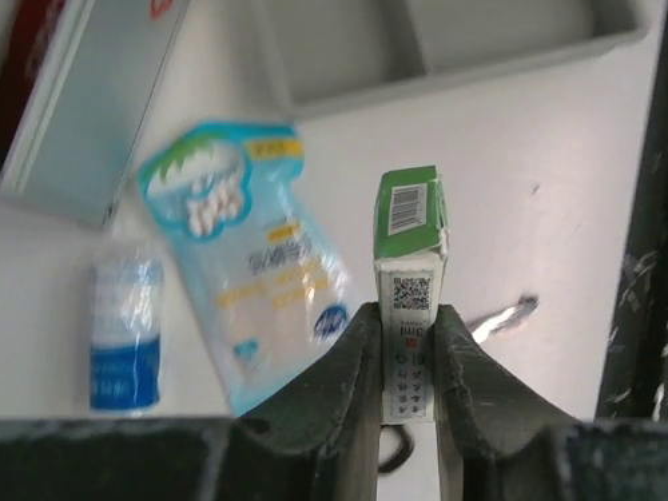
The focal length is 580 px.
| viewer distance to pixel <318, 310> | 33 centimetres |
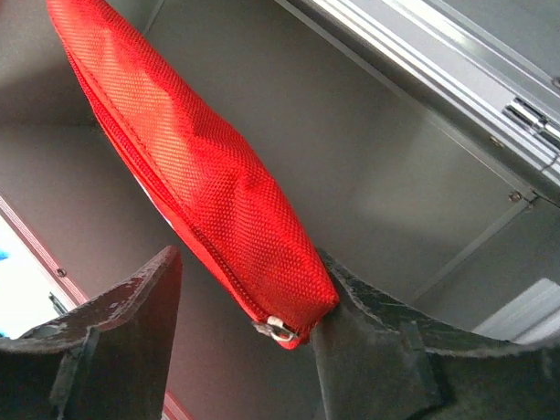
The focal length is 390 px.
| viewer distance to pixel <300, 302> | 11 centimetres |
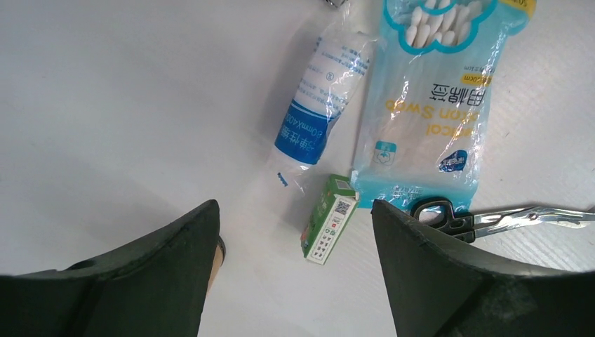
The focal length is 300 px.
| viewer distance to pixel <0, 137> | 23 centimetres |
